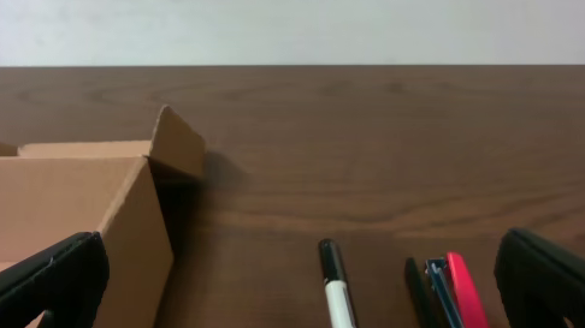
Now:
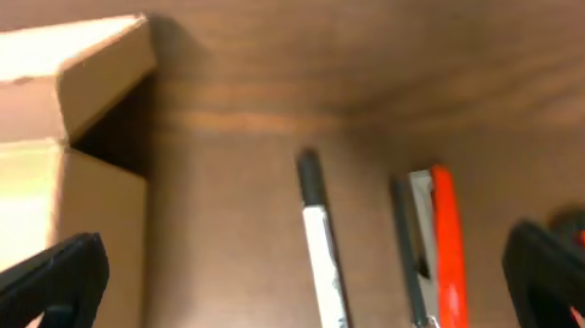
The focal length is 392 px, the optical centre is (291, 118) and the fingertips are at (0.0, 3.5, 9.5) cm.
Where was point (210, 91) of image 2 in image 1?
[244, 199]
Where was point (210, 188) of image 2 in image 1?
[232, 269]
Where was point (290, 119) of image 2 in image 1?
[312, 223]
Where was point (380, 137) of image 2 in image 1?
[393, 238]
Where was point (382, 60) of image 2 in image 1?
[390, 189]
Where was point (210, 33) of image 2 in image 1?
[250, 163]
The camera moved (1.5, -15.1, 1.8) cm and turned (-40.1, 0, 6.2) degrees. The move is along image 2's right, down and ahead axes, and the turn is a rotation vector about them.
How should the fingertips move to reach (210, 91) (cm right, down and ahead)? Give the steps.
Same point in image 1: (244, 199)
Lens distortion: small
Without the rotation = (244, 199) rotated by (40.1, 0, -6.2) degrees = (232, -88)
Parallax in y = -88 - 91 = -179 px
Pixels from centre = -88 - 118 = -206 px
Depth = (focal length × move down - pixels from centre × move ahead) / parallax = (392 × (-15.1) - (-206) × 1.8) / (-179) = (-5919.2 - (-370.8)) / (-179) = -5548.4 / (-179) = 31.0 cm
Right of the camera = (x - centre x) × depth / focal length = (210 - 291) × 31.0 / 392 = -6.4 cm
Down from the camera = (y - centre y) × depth / focal length = (91 - 118) × 31.0 / 392 = -2.1 cm
From the fingertips = (right, down, depth) - fingertips = (-6.4, -2.1, 31.0) - (0.0, 3.5, 9.5) = (-6.4, -5.6, 21.5) cm
Between the fingers? no
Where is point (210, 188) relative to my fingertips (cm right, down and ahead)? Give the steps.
Same point in image 1: (232, 269)
Lens distortion: small
Without the rotation = (232, 269) rotated by (40.1, 0, -6.2) degrees = (234, -11)
Parallax in y = -11 - 188 = -199 px
Pixels from centre = -11 - 118 = -129 px
Depth = (focal length × move down - pixels from centre × move ahead) / parallax = (392 × (-15.1) - (-129) × 1.8) / (-199) = (-5919.2 - (-232.2)) / (-199) = -5687 / (-199) = 28.6 cm
Right of the camera = (x - centre x) × depth / focal length = (210 - 291) × 28.6 / 392 = -5.9 cm
Down from the camera = (y - centre y) × depth / focal length = (188 - 118) × 28.6 / 392 = 5.1 cm
From the fingertips = (right, down, depth) - fingertips = (-5.9, 5.1, 28.6) - (0.0, 3.5, 9.5) = (-5.9, 1.6, 19.1) cm
Between the fingers? no
